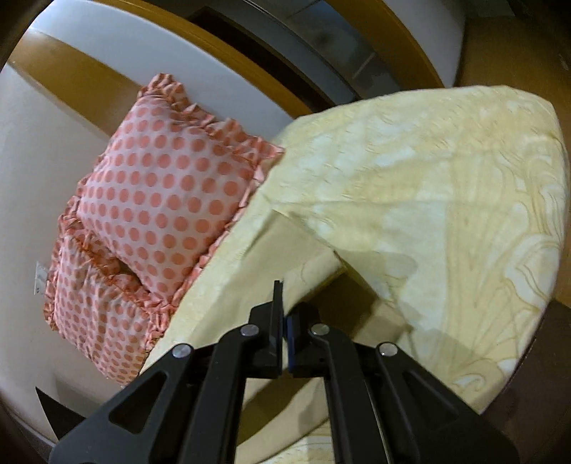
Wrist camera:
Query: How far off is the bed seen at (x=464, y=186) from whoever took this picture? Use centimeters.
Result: 9.0 centimeters.
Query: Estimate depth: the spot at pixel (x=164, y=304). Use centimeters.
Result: 44.8 centimeters.
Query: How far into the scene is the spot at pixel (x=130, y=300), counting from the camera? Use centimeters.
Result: 44.7 centimeters.
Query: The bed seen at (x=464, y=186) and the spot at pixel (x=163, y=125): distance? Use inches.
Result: 18.6 inches.
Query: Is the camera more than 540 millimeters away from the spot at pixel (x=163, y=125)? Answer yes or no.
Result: No.
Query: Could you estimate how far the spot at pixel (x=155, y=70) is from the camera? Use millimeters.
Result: 398 millimeters.
